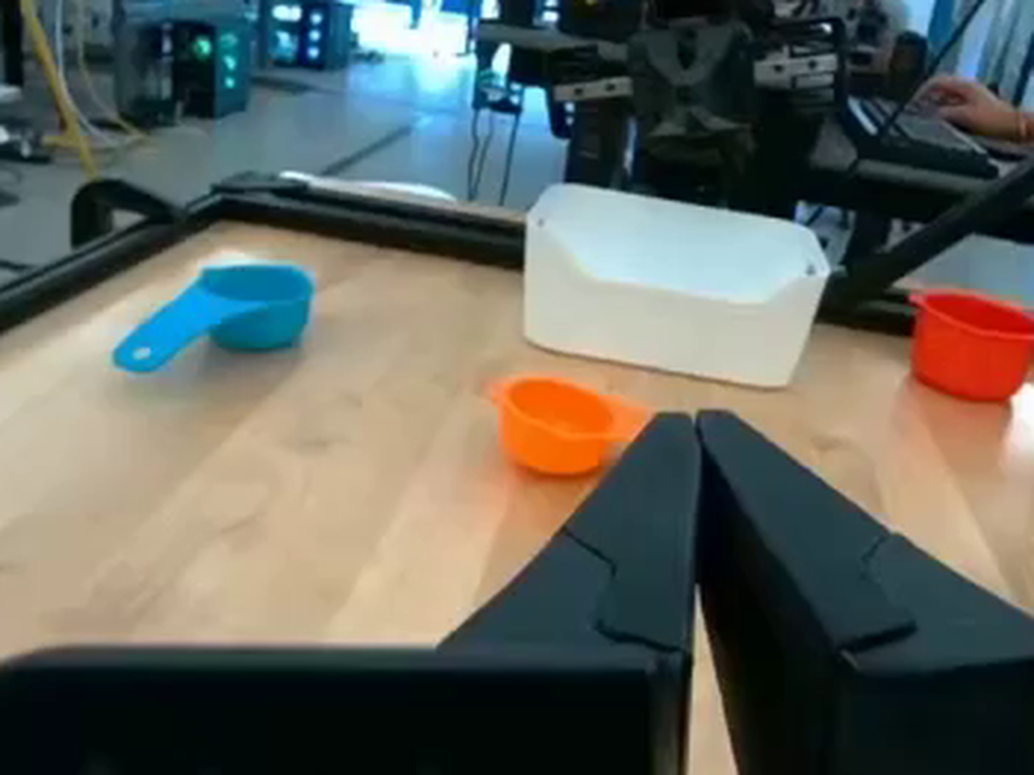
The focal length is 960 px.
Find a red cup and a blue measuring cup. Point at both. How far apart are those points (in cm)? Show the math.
Red cup: at (982, 337), depth ≈ 63.1 cm
Blue measuring cup: at (240, 304), depth ≈ 53.4 cm
Gap across the image ≈ 45.5 cm
Depth gap = 63.1 - 53.4 = 9.7 cm
Distance = √(gap across the image² + depth gap²) = √(45.5² + 9.7²) = 46.5 cm
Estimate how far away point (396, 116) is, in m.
4.815
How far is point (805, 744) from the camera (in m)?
0.065
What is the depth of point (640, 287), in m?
0.588
